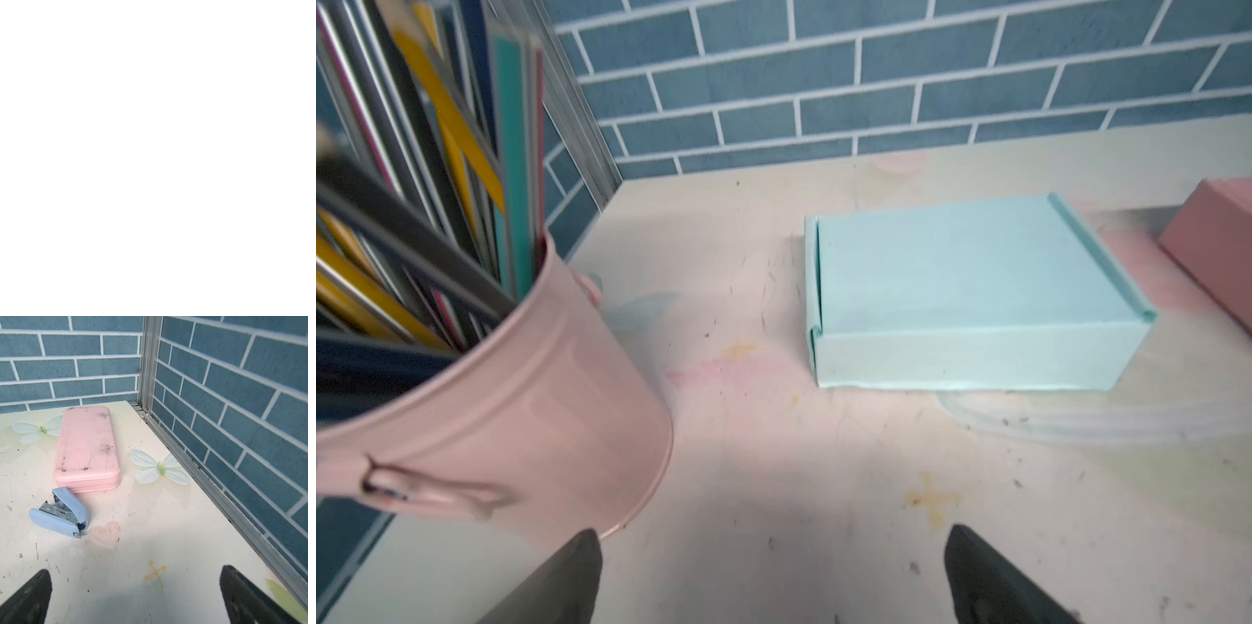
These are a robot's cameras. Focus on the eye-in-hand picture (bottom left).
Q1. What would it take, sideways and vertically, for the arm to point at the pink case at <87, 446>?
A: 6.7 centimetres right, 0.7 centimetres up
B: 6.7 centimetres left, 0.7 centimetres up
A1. B

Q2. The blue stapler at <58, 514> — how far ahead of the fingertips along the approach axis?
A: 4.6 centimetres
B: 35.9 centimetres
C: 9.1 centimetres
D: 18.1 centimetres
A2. C

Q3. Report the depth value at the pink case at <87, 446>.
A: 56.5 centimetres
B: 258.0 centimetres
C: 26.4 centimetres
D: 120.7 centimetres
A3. C

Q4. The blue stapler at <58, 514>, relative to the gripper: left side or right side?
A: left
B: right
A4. A

